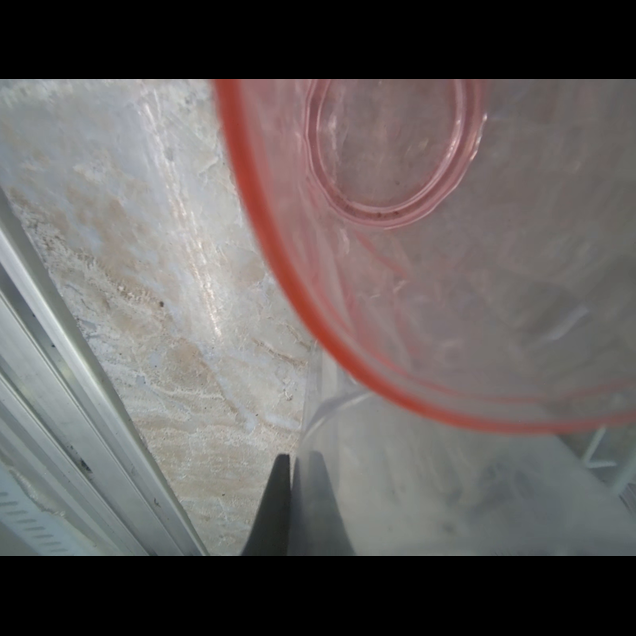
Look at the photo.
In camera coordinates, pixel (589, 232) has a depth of 5.0 in.
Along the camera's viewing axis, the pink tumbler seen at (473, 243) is 4.9 in out.
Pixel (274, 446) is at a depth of 6.9 in.
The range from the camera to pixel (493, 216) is 4.7 in.
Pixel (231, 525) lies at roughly 8.4 in from the camera.
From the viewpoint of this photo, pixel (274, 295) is 4.9 in away.
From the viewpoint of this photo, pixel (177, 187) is 4.0 in away.
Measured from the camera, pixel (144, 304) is 4.8 in away.
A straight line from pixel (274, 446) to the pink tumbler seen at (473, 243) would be 6.1 in long.
